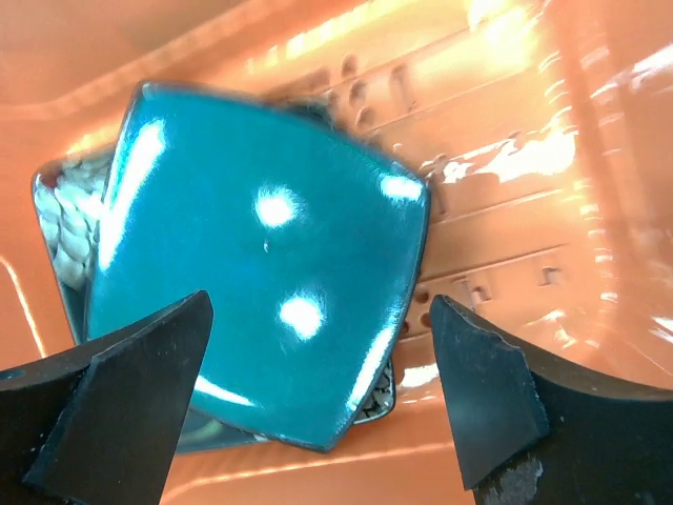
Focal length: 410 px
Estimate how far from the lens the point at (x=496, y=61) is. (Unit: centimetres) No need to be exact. 22 centimetres
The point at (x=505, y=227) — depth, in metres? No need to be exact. 0.23 metres
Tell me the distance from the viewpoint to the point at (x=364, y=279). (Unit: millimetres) 211 millimetres
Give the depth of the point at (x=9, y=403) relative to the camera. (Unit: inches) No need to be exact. 2 inches
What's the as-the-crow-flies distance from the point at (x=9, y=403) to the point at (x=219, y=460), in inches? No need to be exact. 9 inches
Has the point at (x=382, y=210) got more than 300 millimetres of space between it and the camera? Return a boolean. false
